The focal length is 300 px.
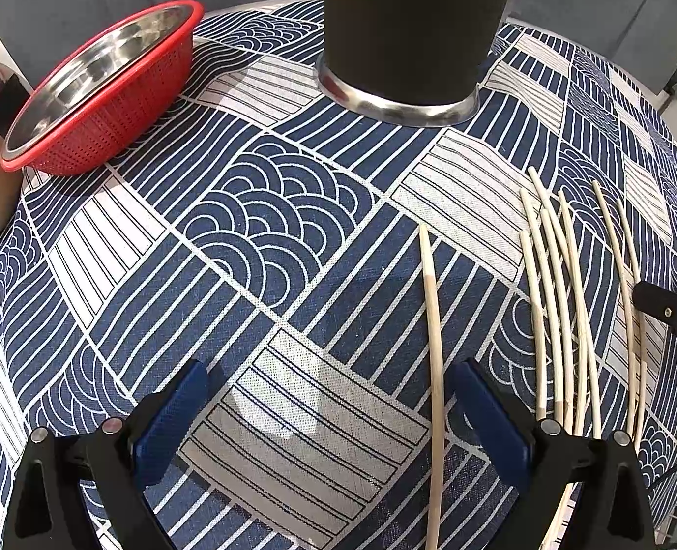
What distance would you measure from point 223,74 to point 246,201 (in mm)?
128

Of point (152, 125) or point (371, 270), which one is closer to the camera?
point (371, 270)

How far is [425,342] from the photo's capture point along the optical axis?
4.69 inches

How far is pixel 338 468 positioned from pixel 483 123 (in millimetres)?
210

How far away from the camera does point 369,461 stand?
0.337 feet

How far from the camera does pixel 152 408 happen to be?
6.9cm

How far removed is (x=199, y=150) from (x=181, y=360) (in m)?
0.117

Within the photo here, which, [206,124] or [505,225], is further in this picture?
[206,124]

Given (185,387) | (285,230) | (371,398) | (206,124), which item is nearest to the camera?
(185,387)

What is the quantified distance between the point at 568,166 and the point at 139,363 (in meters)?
0.284

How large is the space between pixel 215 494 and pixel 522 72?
0.382m

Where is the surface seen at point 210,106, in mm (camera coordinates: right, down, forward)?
(-84, -113, 166)

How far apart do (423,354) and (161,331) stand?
11.5 centimetres

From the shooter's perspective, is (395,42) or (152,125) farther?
(152,125)

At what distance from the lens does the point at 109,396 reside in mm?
106

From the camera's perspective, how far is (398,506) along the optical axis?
0.095 m

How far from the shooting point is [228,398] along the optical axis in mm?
110

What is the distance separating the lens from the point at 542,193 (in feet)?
0.478

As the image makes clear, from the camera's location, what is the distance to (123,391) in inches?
4.22

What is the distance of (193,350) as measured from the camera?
11.6 cm

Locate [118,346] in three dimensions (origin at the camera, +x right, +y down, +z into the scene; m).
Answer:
(-0.105, 0.034, 0.114)

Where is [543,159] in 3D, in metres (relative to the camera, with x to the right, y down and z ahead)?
(0.137, -0.078, 0.158)

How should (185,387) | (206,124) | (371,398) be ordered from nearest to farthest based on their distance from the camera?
(185,387) → (371,398) → (206,124)
